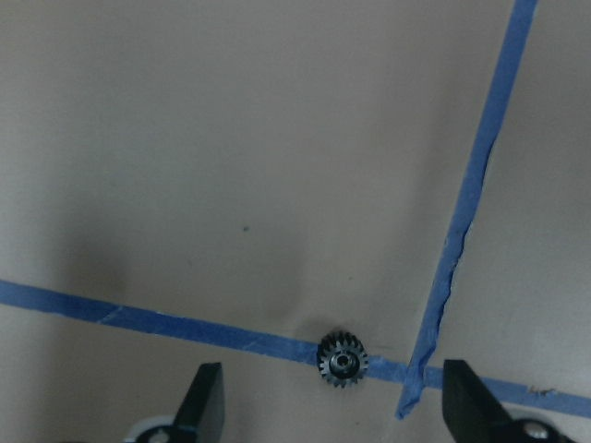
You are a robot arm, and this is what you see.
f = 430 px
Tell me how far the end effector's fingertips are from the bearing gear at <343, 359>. Around 3.2 centimeters.
